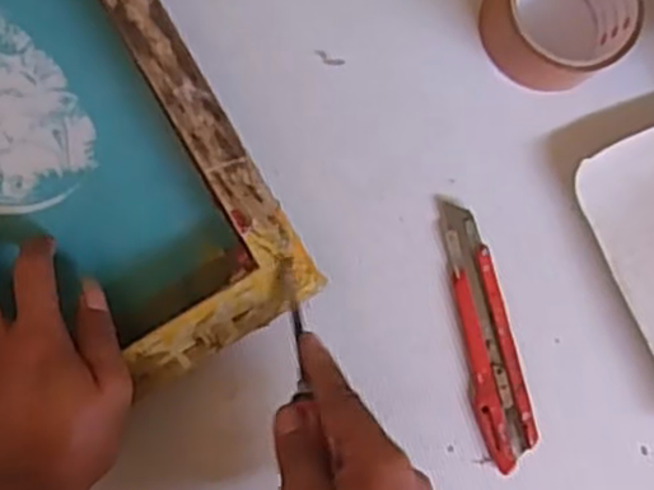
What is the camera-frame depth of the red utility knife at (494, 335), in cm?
51.8
